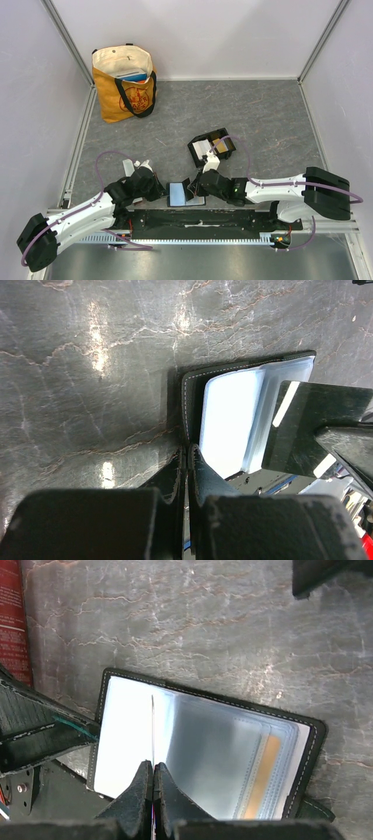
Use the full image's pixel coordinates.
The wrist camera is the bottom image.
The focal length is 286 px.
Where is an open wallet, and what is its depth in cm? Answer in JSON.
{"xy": [311, 742], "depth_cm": 15.1}
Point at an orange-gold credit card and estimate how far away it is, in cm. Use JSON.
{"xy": [263, 779], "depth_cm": 16.9}
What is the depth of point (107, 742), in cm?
22.7
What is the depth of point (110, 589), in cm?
22.0
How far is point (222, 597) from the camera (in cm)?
16.9
